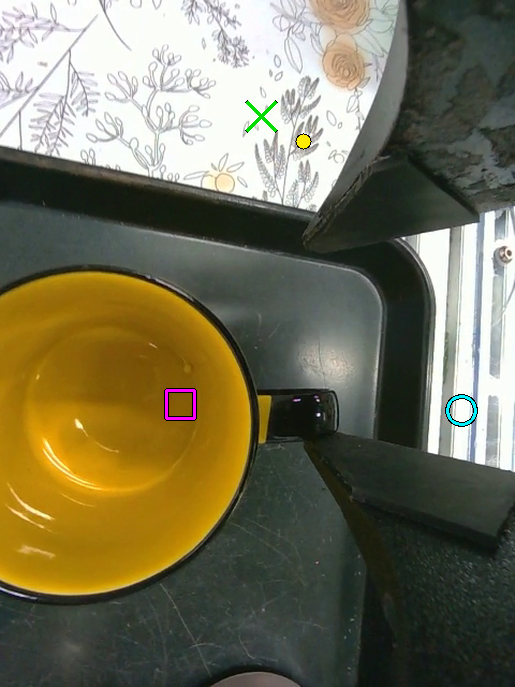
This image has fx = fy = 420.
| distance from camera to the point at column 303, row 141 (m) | 0.227 |
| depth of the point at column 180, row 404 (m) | 0.168 |
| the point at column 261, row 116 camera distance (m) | 0.222 |
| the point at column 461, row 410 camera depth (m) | 0.235 |
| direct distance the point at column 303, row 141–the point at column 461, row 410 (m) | 0.173 |
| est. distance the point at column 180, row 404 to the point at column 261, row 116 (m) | 0.158 |
